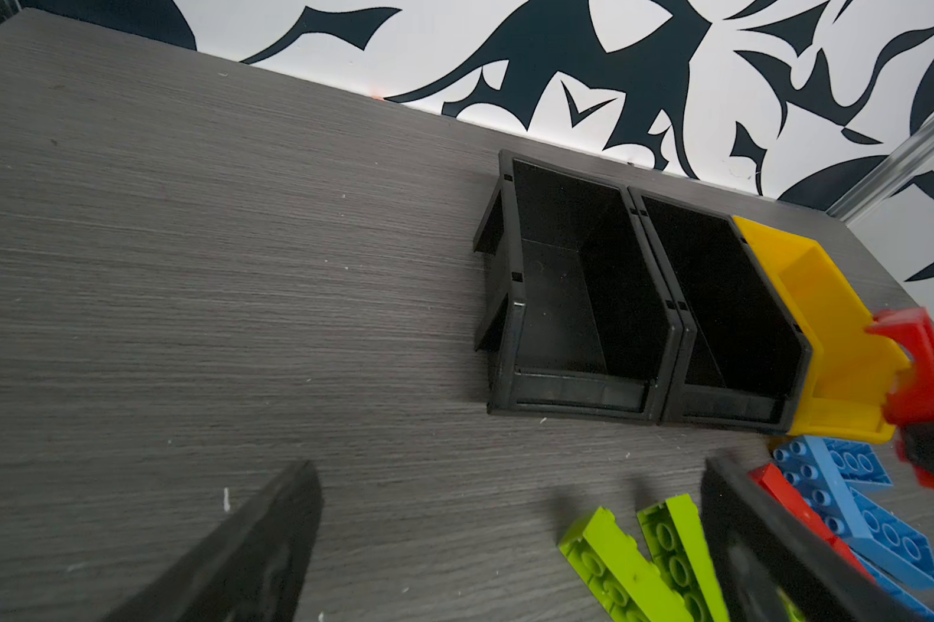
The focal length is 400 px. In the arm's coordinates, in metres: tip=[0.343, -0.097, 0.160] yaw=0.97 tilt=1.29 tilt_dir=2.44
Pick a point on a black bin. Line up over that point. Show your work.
Black bin: pixel (583, 334)
Going straight down, the gripper lands at: (396, 599)
Error right in the image ≈ 0.125 m
Error up in the image ≈ 0.169 m
Image right, in the arm's axes = (cos(yaw), sin(yaw)) = (cos(0.97), sin(0.97)) = (0.565, 0.825)
Image up, in the arm's axes = (-sin(yaw), cos(yaw)) = (-0.825, 0.565)
Move = error right · image right + error up · image up = 0.125 · (0.565, 0.825) + 0.169 · (-0.825, 0.565) = (-0.069, 0.199) m
Target = tip + move = (0.343, -0.097) + (-0.069, 0.199) = (0.274, 0.102) m
Distance to move = √((-0.069)² + 0.199²) = 0.211 m
Lined up before moving (within 0.02 m)? 0.211 ≥ 0.02, so no
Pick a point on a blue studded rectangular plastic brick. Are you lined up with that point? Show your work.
Blue studded rectangular plastic brick: pixel (863, 472)
Going straight down, the gripper lands at: (396, 599)
Error right in the image ≈ 0.348 m
Error up in the image ≈ 0.083 m
Image right, in the arm's axes = (cos(yaw), sin(yaw)) = (cos(0.97), sin(0.97)) = (0.565, 0.825)
Image up, in the arm's axes = (-sin(yaw), cos(yaw)) = (-0.825, 0.565)
Move = error right · image right + error up · image up = 0.348 · (0.565, 0.825) + 0.083 · (-0.825, 0.565) = (0.128, 0.334) m
Target = tip + move = (0.343, -0.097) + (0.128, 0.334) = (0.471, 0.237) m
Distance to move = √(0.128² + 0.334²) = 0.358 m
Lined up (within 0.02 m)? 0.358 ≥ 0.02, so no
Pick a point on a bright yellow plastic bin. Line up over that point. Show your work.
Bright yellow plastic bin: pixel (859, 361)
Going straight down, the gripper lands at: (396, 599)
Error right in the image ≈ 0.381 m
Error up in the image ≈ 0.168 m
Image right, in the arm's axes = (cos(yaw), sin(yaw)) = (cos(0.97), sin(0.97)) = (0.565, 0.825)
Image up, in the arm's axes = (-sin(yaw), cos(yaw)) = (-0.825, 0.565)
Move = error right · image right + error up · image up = 0.381 · (0.565, 0.825) + 0.168 · (-0.825, 0.565) = (0.077, 0.409) m
Target = tip + move = (0.343, -0.097) + (0.077, 0.409) = (0.420, 0.312) m
Distance to move = √(0.077² + 0.409²) = 0.416 m
Lined up before moving (within 0.02 m)? 0.416 ≥ 0.02, so no
